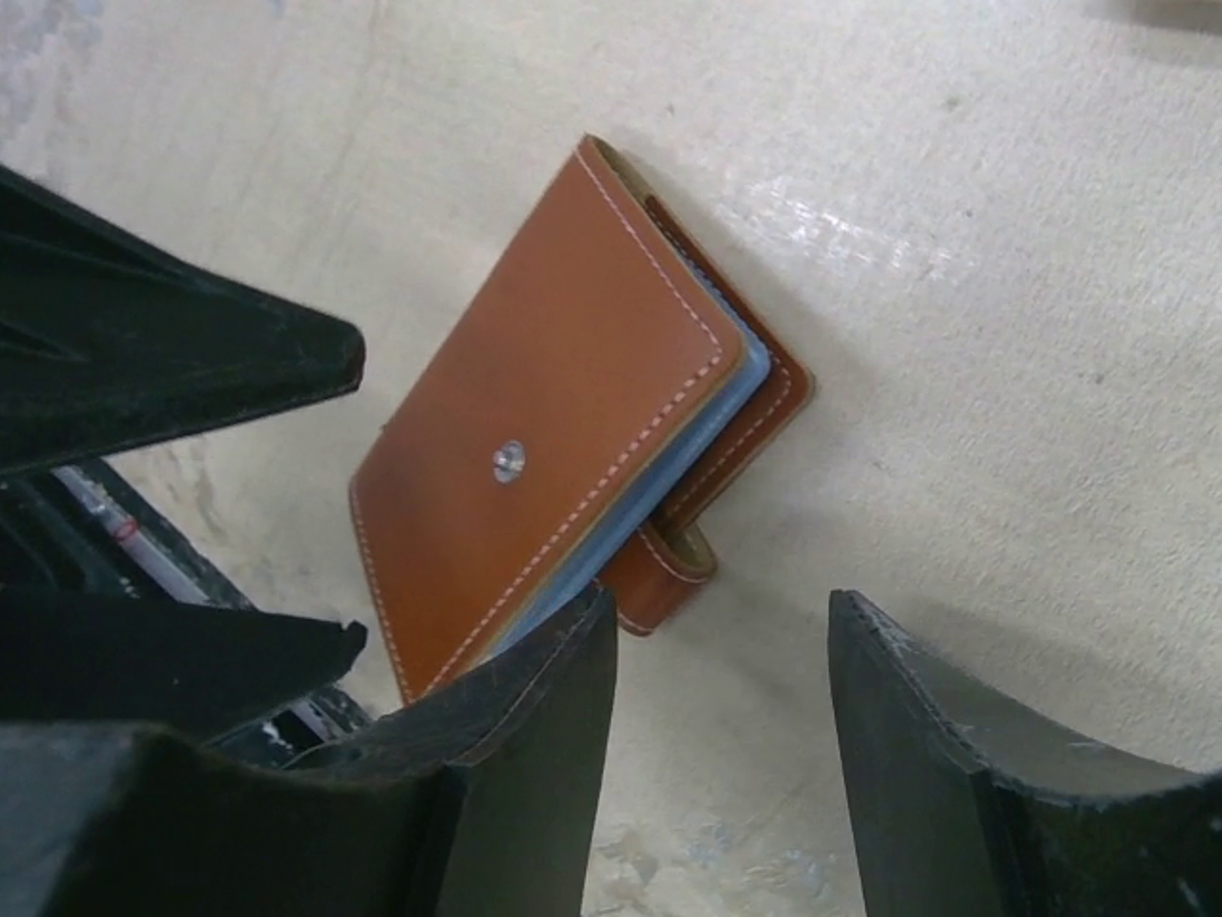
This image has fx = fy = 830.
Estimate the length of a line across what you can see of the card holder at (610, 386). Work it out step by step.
Physical span ≈ 7.9 cm
Opposite edges: (426, 369), (715, 566)
Apparent span = √((715 − 426)² + (566 − 369)²) = 350 px
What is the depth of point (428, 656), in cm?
16.6
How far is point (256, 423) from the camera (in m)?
0.258
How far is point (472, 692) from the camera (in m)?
0.093
